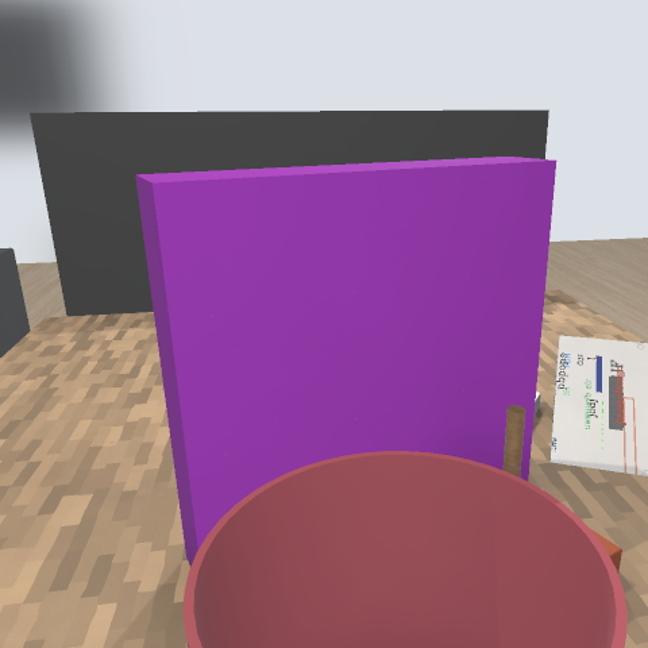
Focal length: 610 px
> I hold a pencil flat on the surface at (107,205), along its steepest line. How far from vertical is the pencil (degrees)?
0
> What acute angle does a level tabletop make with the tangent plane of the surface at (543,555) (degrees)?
87
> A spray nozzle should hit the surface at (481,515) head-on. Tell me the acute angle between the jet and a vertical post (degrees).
87
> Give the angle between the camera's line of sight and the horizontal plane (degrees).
19
